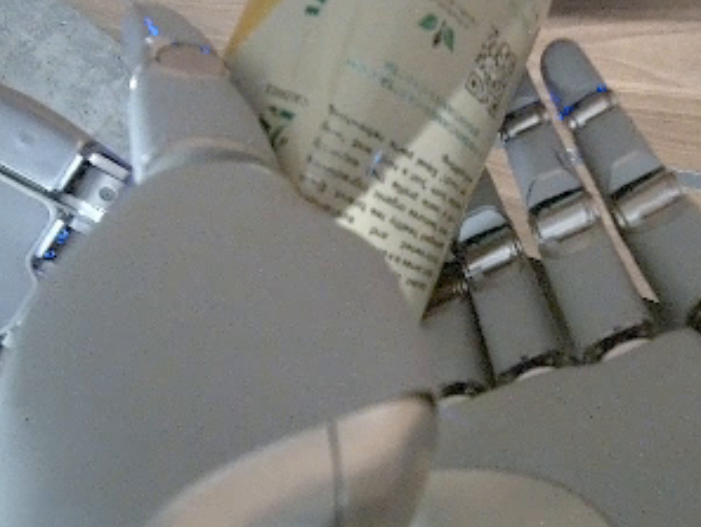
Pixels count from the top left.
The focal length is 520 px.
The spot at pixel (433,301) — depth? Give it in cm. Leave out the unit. 11.6
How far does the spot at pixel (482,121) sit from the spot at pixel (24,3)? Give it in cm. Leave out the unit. 74.4
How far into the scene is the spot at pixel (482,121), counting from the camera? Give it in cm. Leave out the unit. 10.7
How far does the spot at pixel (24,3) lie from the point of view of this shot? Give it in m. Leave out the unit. 0.689
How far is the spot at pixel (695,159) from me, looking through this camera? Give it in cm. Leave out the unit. 24.3
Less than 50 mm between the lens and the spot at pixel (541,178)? no
